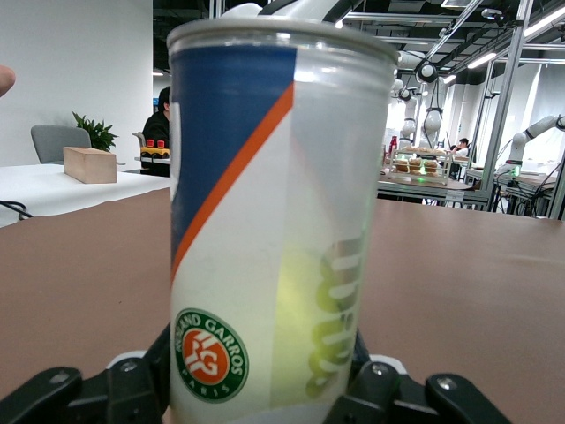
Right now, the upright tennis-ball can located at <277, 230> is 3.8 in from the gripper tips.
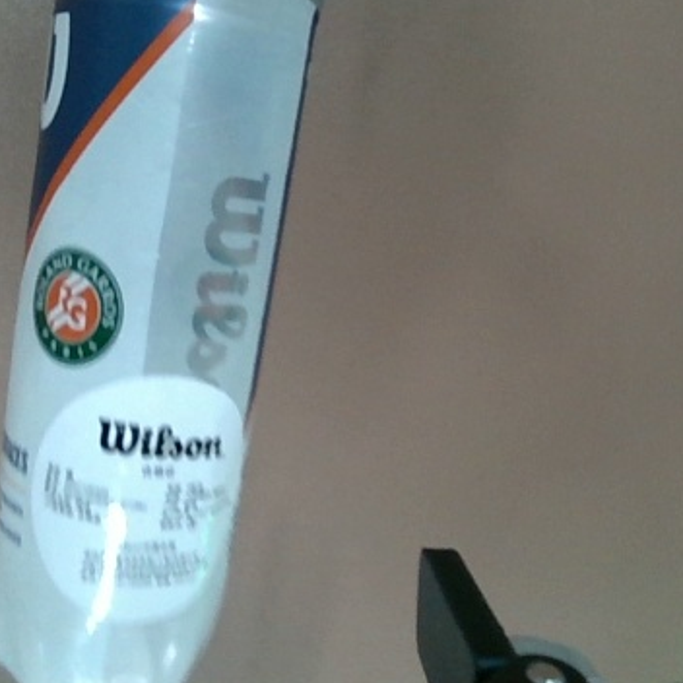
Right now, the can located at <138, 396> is 2.0 in from the gripper tips.
